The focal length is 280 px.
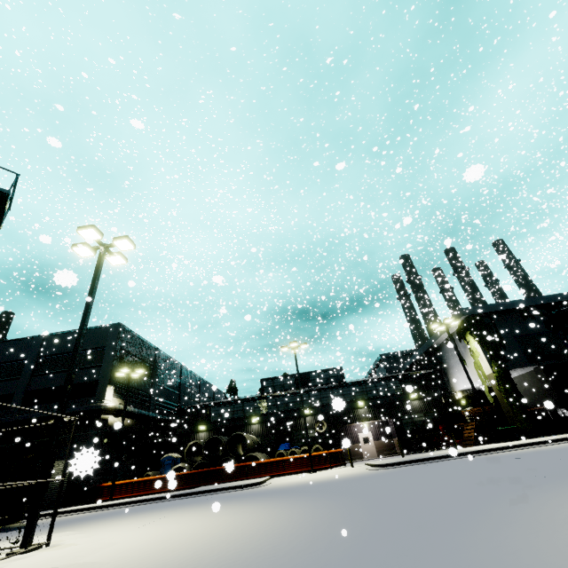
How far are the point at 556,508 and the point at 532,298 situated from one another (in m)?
27.8

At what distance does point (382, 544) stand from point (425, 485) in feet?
21.0

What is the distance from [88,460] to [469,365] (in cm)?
3294

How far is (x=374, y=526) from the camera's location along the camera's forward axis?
5.29m

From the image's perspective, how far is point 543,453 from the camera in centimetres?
1344

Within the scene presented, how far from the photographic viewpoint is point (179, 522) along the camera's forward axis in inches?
356

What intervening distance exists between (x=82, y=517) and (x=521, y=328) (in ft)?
114

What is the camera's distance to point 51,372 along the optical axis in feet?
89.7

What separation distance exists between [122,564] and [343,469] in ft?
63.2

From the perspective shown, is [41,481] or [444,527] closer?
[444,527]

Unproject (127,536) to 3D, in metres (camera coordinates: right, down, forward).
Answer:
(-4.38, 7.06, 7.94)

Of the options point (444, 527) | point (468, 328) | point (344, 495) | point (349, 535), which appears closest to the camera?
point (444, 527)

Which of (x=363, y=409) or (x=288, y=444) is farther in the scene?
(x=363, y=409)

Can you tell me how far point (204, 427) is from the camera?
106 feet

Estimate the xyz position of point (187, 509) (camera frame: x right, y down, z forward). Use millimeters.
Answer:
(-4013, 9413, 11836)

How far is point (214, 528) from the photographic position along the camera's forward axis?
7305mm

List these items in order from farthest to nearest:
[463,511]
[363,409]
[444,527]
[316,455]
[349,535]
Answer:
1. [363,409]
2. [316,455]
3. [463,511]
4. [349,535]
5. [444,527]

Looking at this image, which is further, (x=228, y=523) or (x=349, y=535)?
(x=228, y=523)

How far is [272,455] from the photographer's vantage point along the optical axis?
99.0 feet

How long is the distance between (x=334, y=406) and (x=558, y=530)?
3.75 meters

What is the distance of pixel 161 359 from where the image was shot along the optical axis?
37250 millimetres

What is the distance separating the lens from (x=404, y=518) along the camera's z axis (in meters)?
5.57

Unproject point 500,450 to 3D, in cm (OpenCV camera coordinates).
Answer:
(1319, 1012, 1727)
